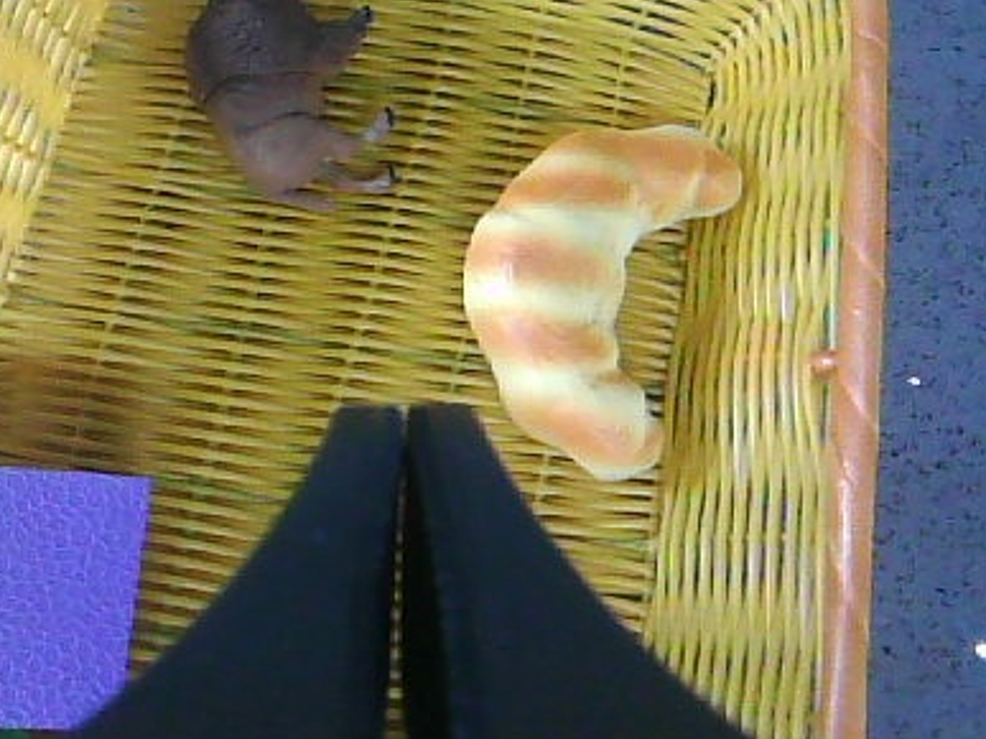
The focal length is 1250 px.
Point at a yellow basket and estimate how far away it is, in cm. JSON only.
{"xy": [39, 273], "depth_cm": 39.6}
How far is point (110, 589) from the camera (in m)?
0.31
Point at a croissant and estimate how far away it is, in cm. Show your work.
Pixel: (543, 284)
Endpoints: (537, 437), (631, 130)
Span in pixels = √((631 − 537)² + (437 − 130)²) = 321 px
True span ≈ 9.8 cm
Distance = focal length × true span / span in pixels = 1250 × 9.8 / 321 = 38.2 cm
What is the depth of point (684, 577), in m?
0.36
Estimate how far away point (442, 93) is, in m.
0.43
